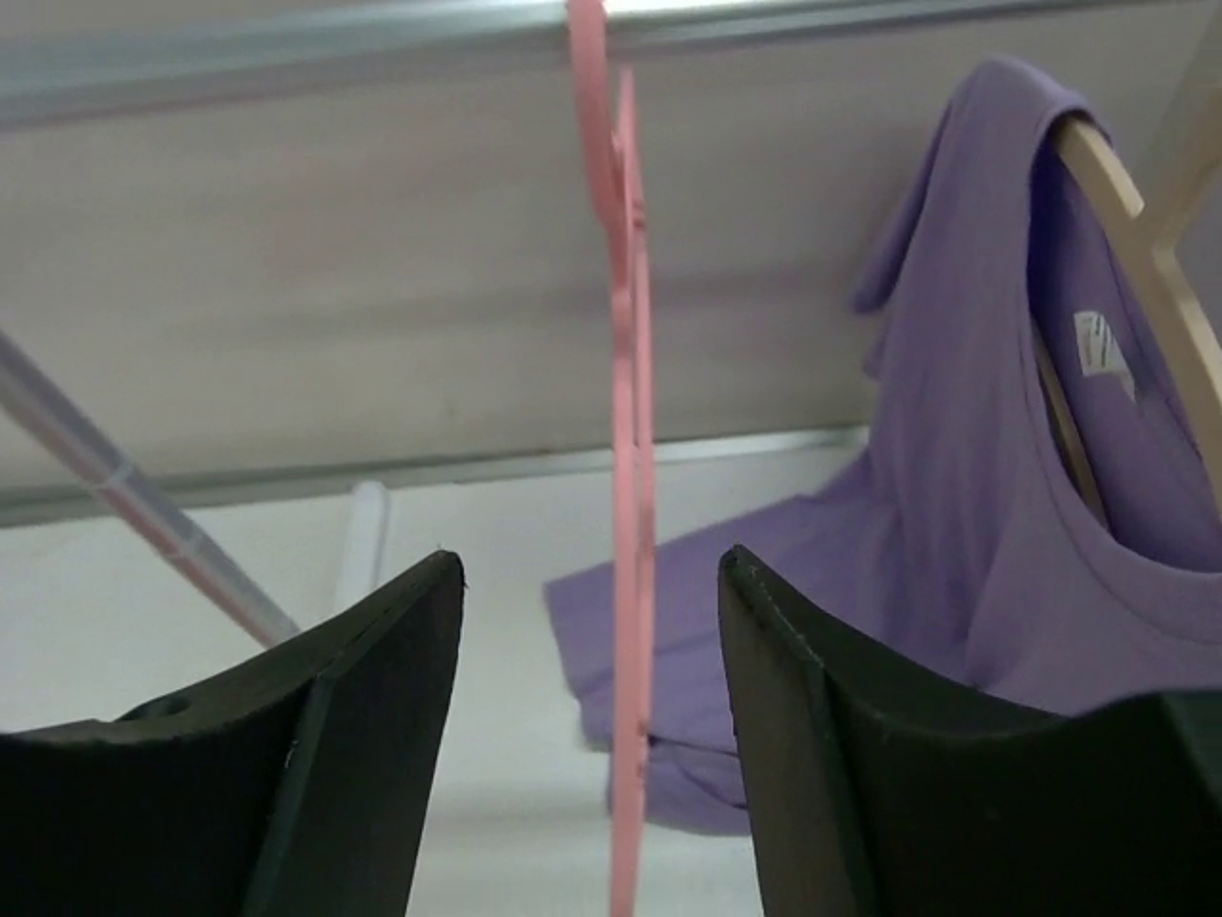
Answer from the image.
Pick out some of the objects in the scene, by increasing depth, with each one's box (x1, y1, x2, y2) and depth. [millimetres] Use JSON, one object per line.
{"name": "white metal rod", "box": [0, 0, 1182, 130], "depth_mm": 188}
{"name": "wooden hanger", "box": [1056, 90, 1222, 514], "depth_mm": 260}
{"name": "white metal rod", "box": [0, 331, 298, 648], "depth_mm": 282}
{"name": "wooden hanger", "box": [1033, 321, 1109, 529], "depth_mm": 308}
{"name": "purple cloth", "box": [546, 59, 1222, 831], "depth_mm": 497}
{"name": "white metal rod", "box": [332, 481, 391, 613], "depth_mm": 640}
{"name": "white metal rod", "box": [0, 426, 869, 529], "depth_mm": 715}

